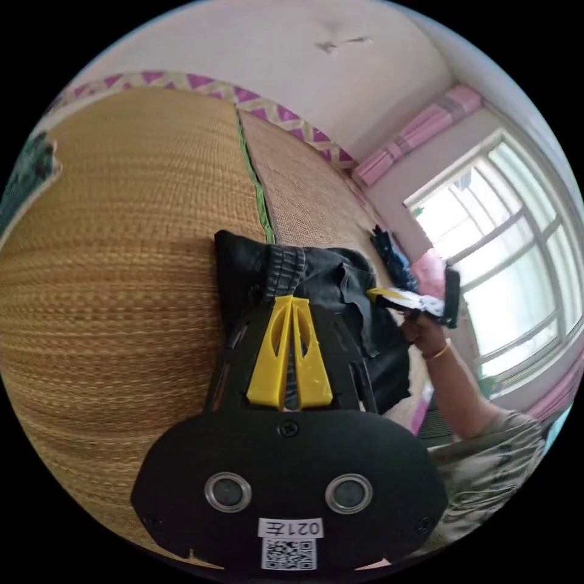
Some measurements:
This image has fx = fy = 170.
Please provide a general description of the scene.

A gripper with yellow fingers is positioned over a dark garment lying on a woven mat. At the right, a person's arm holds a second device with a yellow tip near the garment. A bright window and pink fabric are visible in the background.

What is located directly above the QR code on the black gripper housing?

A white label with printed characters

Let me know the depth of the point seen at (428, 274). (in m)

1.17 metres or so.

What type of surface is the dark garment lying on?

A woven, straw-coloured mat

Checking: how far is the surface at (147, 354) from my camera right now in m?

The camera is 0.13 metres from the surface at (147, 354).

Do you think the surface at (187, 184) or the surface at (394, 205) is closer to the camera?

The surface at (187, 184), by the look of it.

